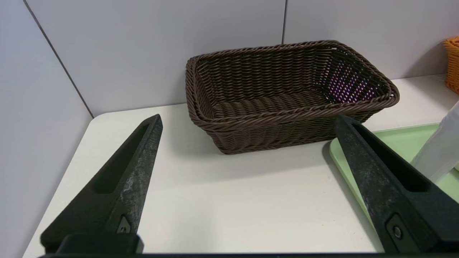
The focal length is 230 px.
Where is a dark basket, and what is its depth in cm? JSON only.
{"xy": [270, 93], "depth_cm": 47.7}
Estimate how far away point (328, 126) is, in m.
0.34
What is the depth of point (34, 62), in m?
0.35
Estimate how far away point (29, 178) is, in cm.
31.6
